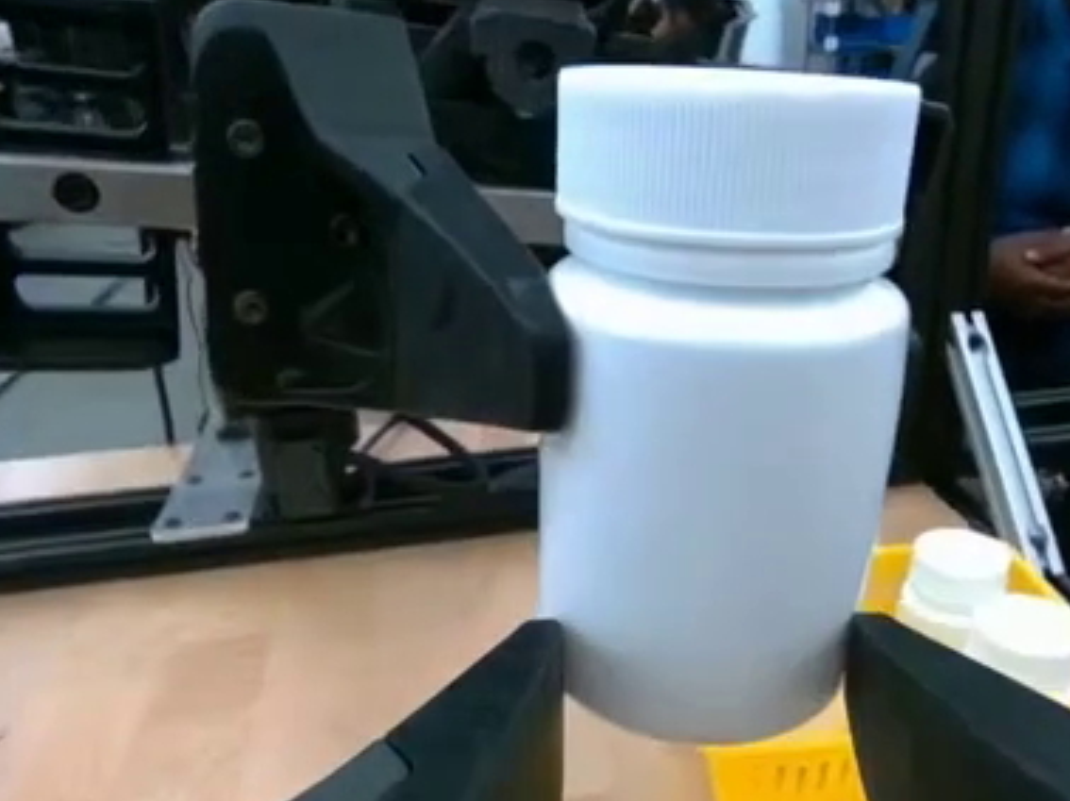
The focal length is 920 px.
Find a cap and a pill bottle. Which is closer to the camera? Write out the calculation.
Cap: at (734, 159), depth ≈ 8.2 cm
Pill bottle: at (1031, 632), depth ≈ 30.9 cm
Compare the depths: 8.2 < 30.9
Answer: cap
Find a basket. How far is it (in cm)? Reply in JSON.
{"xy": [785, 776], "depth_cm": 29.3}
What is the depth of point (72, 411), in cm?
287.2
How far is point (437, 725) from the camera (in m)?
0.077
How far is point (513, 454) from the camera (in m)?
0.578
